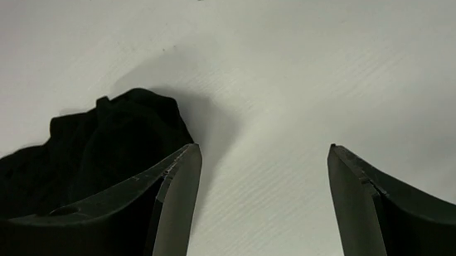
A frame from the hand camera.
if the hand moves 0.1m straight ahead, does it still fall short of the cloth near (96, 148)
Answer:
No
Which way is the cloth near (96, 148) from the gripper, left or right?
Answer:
left
